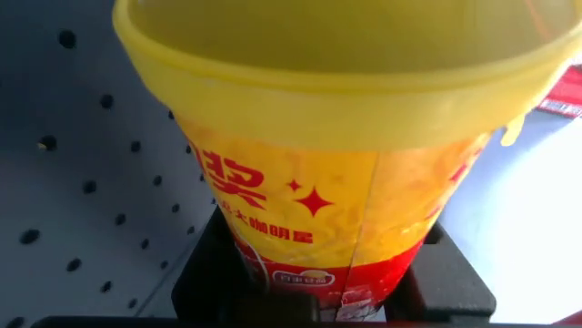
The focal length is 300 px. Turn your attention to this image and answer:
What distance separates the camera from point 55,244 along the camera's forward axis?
0.11 m

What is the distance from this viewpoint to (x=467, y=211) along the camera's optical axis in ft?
0.82

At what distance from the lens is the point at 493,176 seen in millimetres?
275

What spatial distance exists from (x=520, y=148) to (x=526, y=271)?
14.0cm

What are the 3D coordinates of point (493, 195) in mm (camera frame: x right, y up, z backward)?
(177, -24, -261)

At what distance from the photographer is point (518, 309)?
0.647ft

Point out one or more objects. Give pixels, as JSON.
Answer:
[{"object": "chip can", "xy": [336, 182]}]

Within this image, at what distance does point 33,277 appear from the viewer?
0.10m

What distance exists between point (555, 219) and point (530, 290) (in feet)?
0.25

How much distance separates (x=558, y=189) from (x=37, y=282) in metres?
0.36

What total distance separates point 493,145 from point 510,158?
0.02 metres

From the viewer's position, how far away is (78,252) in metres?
0.12

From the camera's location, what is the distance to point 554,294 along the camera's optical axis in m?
0.20

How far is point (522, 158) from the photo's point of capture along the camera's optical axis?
0.29 m

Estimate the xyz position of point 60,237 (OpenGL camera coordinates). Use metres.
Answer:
(-0.083, -0.025, -0.107)
